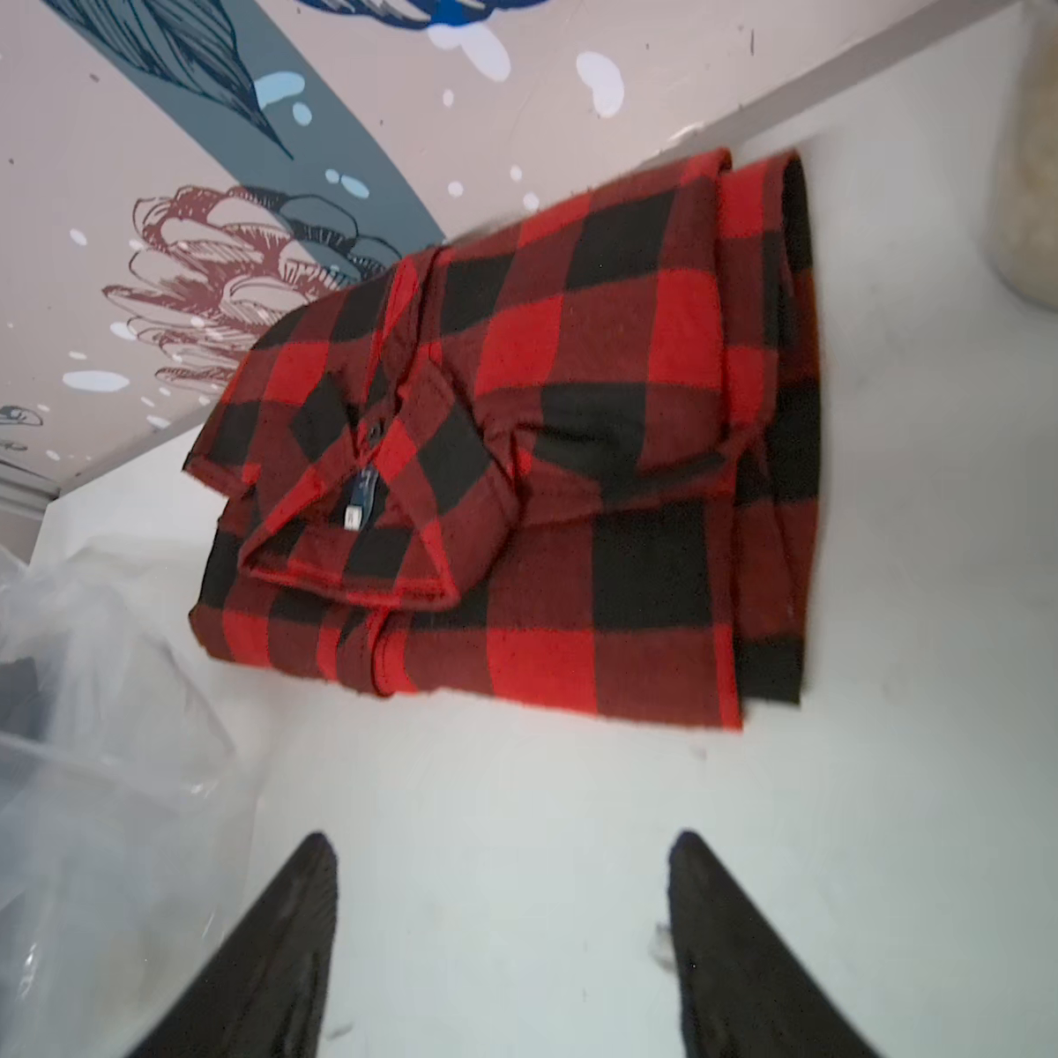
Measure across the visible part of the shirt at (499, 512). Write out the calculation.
True size: about 19.1 cm
Endpoints: (493, 694), (511, 226)
Apparent size = sqrt((511 - 493)^2 + (694 - 226)^2) = 468 px
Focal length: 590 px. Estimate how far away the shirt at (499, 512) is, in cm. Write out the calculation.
Depth = focal length * true size / apparent size = 590 * 19.1 / 468 = 24.1 cm
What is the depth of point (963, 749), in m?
0.147
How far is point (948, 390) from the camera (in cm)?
17.3
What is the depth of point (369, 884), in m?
0.237
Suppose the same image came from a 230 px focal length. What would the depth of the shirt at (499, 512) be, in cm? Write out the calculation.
Depth = focal length * true size / apparent size = 230 * 19.1 / 468 = 9.4 cm
